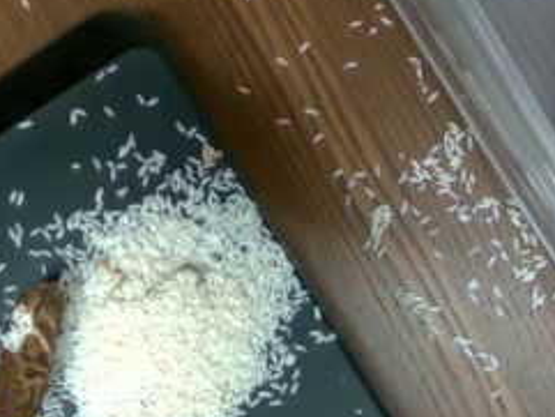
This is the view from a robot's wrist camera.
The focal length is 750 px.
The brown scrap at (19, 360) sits 0.347m from the camera.
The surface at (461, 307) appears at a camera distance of 0.349m.
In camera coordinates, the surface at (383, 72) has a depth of 0.345m.
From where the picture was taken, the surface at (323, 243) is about 0.353m away.
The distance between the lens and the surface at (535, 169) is 0.338m.
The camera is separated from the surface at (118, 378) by 0.362m.
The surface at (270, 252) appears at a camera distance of 0.353m.
